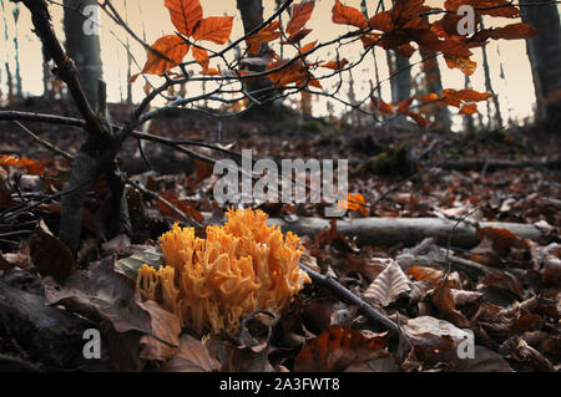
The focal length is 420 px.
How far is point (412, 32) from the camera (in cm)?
26.7
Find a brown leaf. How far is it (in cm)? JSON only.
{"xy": [101, 296], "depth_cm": 26.2}
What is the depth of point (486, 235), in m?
0.56
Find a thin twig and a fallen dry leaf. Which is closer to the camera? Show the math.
Thin twig: at (352, 299), depth ≈ 31.2 cm
Fallen dry leaf: at (338, 350), depth ≈ 25.4 cm
Comparison: 25.4 < 31.2
Closer: fallen dry leaf
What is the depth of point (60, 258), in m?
0.29
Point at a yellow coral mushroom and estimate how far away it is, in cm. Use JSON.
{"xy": [225, 271], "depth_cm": 26.0}
